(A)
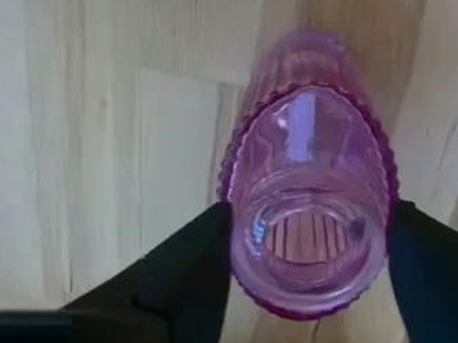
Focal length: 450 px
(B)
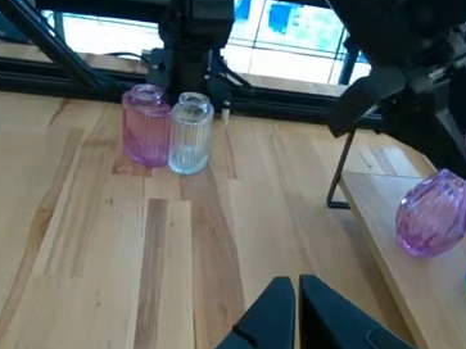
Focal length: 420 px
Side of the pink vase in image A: right.
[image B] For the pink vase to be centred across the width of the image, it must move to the right.
